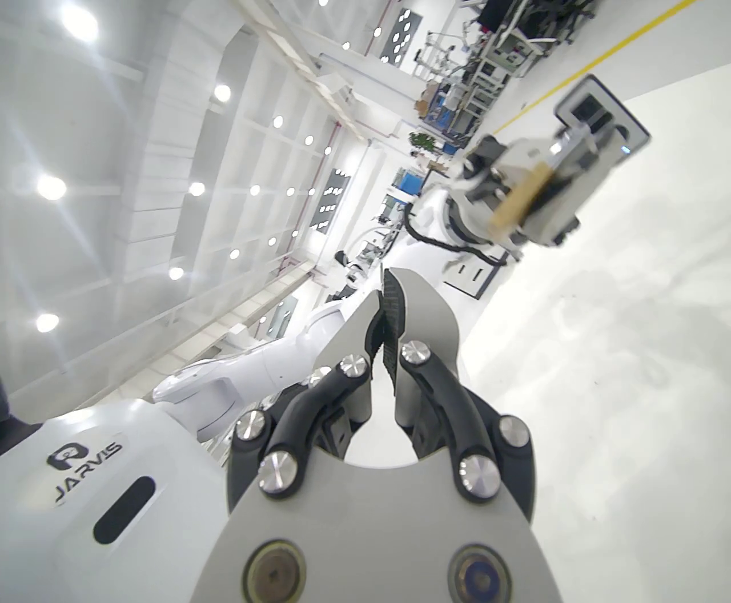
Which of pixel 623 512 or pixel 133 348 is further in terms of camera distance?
pixel 133 348

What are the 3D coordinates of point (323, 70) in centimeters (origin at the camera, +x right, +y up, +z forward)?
(-79.3, 370.8, 448.1)

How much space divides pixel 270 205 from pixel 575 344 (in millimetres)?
5935

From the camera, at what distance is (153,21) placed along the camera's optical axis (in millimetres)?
2191

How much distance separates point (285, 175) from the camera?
17.961ft

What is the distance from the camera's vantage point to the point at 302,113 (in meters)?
5.111

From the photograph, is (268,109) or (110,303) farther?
(268,109)

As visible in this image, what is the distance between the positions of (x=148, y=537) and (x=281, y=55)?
17.172 ft

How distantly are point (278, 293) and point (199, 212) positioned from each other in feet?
9.326

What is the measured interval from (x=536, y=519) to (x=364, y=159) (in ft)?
23.371

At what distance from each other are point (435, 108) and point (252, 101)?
11.173 ft

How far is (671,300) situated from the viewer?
0.255 m

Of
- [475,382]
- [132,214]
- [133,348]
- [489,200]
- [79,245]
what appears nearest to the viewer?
[489,200]

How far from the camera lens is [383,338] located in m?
0.124

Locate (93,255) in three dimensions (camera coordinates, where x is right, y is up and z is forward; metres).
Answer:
(-3.131, 0.368, 2.837)

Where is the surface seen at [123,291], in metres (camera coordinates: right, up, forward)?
(-3.274, -0.045, 3.398)

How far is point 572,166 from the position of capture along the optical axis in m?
0.119

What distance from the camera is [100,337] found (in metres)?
3.363

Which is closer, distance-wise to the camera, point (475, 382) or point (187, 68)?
point (475, 382)

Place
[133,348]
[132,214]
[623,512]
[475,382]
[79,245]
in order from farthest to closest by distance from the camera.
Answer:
[133,348] → [132,214] → [79,245] → [475,382] → [623,512]

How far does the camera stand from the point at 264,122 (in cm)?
431.5

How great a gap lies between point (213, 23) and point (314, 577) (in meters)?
4.267

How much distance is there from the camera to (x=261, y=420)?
7.5 cm
